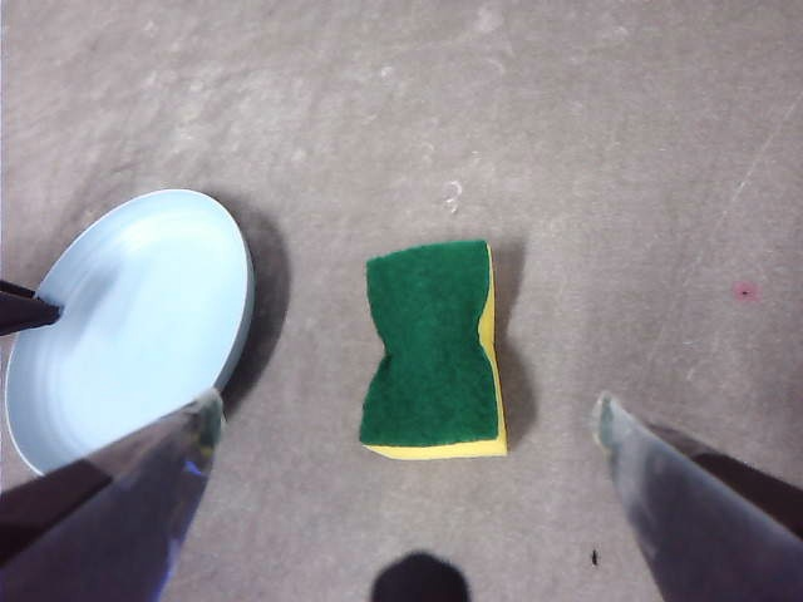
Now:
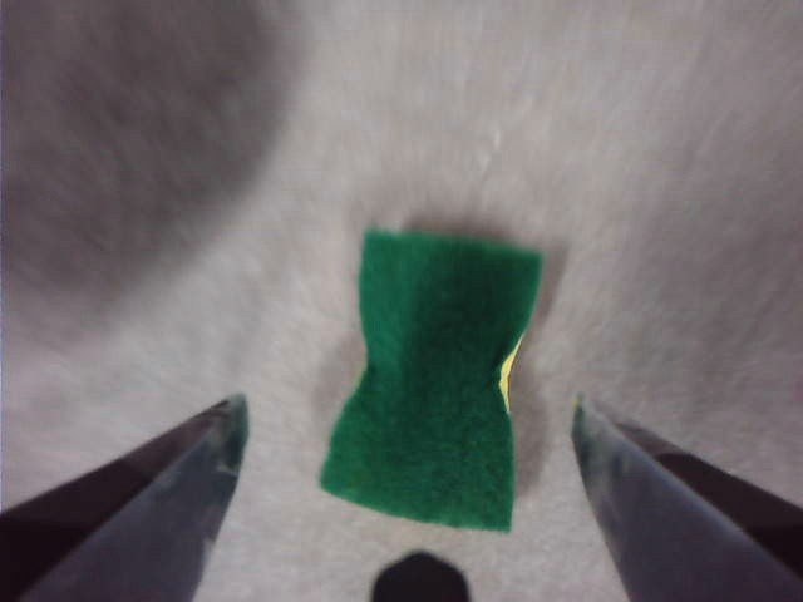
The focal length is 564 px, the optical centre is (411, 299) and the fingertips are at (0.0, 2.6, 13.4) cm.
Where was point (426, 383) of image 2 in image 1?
[419, 347]
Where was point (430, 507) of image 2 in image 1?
[435, 431]
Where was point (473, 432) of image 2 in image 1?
[458, 372]
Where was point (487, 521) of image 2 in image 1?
[478, 430]
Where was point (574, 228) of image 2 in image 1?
[525, 230]
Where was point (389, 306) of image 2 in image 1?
[388, 304]
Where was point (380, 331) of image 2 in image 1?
[386, 324]
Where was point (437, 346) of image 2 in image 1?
[422, 320]
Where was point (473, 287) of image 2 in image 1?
[439, 273]
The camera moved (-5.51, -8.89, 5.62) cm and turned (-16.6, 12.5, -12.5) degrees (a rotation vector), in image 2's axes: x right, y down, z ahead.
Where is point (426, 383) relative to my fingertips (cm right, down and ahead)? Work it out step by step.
Same point in image 1: (419, 347)
Lens distortion: small
With the camera's turn undone = (419, 347) rotated by (16.6, -12.5, 12.5) degrees = (301, 168)
Parallax in y = 168 - 383 = -215 px
Pixels from centre = 168 - 299 = -131 px
Depth = (focal length * move down - pixels from centre * move ahead) / parallax = (564 * (-8.89) - (-131) * 5.62) / (-215) = (-5013.96 - (-736.22)) / (-215) = -4277.74 / (-215) = 19.9 cm
Right of the camera = (x - centre x) * depth / focal length = (426 - 411) * 19.9 / 564 = 0.5 cm
Down from the camera = (y - centre y) * depth / focal length = (383 - 299) * 19.9 / 564 = 3.0 cm
Offset = (right, down, depth) - fingertips = (0.5, 3.0, 19.9) - (0.0, 2.6, 13.4) = (0.5, 0.4, 6.5) cm
Would the fingertips close on that exact spot? no
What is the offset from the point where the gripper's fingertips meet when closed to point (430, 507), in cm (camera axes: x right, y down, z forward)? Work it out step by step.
Same point in image 1: (435, 431)
Lens distortion: small
With the camera's turn undone = (435, 431) rotated by (16.6, -12.5, 12.5) degrees = (301, 255)
Parallax in y = 255 - 507 = -252 px
Pixels from centre = 255 - 299 = -44 px
Depth = (focal length * move down - pixels from centre * move ahead) / parallax = (564 * (-8.89) - (-44) * 5.62) / (-252) = (-5013.96 - (-247.28)) / (-252) = -4766.68 / (-252) = 18.9 cm
Right of the camera = (x - centre x) * depth / focal length = (430 - 411) * 18.9 / 564 = 0.6 cm
Down from the camera = (y - centre y) * depth / focal length = (507 - 299) * 18.9 / 564 = 7.0 cm
Offset = (right, down, depth) - fingertips = (0.6, 7.0, 18.9) - (0.0, 2.6, 13.4) = (0.6, 4.4, 5.5) cm
Would the fingertips close on that exact spot? no
